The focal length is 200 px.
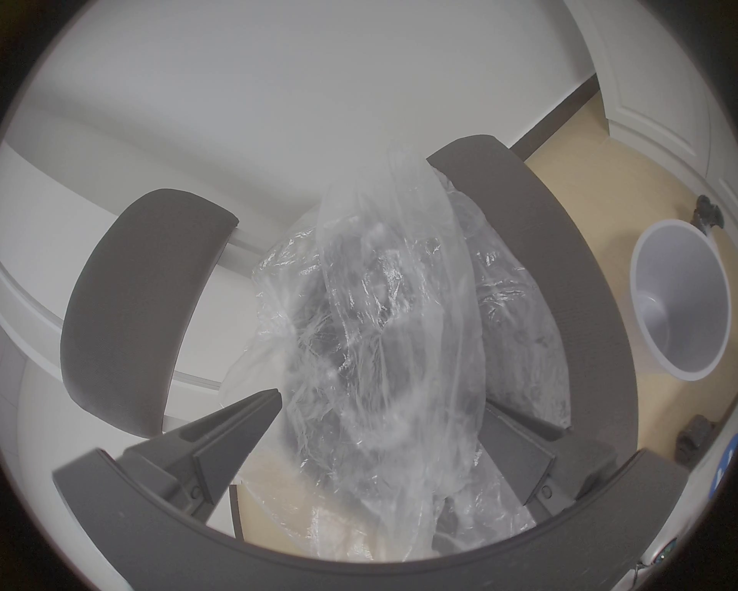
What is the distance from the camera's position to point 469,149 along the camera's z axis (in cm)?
17.3

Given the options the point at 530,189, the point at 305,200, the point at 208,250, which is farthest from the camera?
the point at 305,200

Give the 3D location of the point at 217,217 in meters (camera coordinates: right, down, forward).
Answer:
(-0.267, -0.140, 0.286)

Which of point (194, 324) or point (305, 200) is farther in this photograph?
point (305, 200)

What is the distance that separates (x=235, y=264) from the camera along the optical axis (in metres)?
0.326

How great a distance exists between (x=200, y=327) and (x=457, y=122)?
0.885 meters

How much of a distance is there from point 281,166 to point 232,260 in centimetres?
29.8

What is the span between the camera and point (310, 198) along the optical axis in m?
0.524

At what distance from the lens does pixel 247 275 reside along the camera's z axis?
34.2cm

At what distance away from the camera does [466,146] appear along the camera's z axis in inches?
7.07

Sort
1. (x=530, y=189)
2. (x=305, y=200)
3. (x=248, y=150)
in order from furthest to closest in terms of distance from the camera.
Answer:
(x=305, y=200) > (x=248, y=150) > (x=530, y=189)

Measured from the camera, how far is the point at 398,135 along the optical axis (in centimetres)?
44.5

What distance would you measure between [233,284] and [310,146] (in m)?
0.385

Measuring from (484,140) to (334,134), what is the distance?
40.5 cm

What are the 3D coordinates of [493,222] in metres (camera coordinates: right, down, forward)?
(0.091, -0.054, 0.126)

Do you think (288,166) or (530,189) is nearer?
(530,189)

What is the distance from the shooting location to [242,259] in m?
0.335

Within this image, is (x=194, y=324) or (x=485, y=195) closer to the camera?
(x=485, y=195)

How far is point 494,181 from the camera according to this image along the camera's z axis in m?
0.138

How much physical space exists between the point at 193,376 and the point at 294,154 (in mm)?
804

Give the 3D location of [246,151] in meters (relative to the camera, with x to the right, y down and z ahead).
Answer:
(-0.310, -0.367, 0.385)

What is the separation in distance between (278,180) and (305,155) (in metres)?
0.098

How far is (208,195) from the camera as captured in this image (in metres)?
0.409
